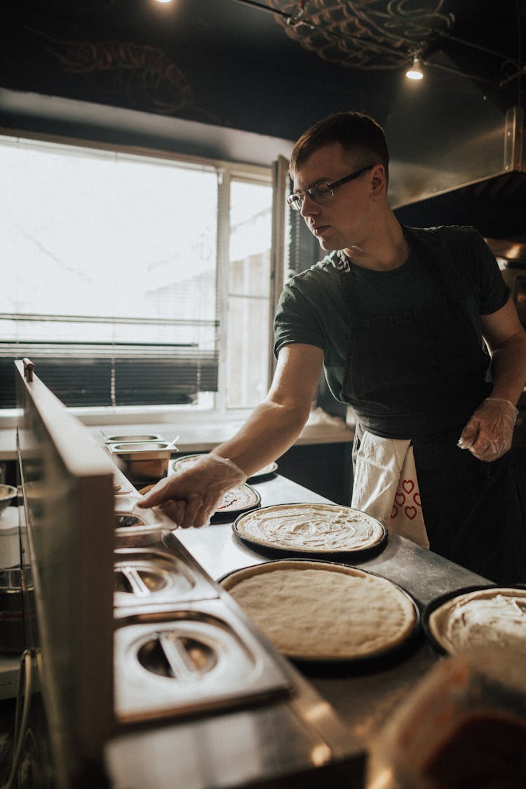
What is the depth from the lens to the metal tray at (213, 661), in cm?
62.0
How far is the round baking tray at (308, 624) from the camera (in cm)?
76.1
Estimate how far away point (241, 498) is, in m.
1.59
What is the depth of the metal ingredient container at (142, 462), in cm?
170.8
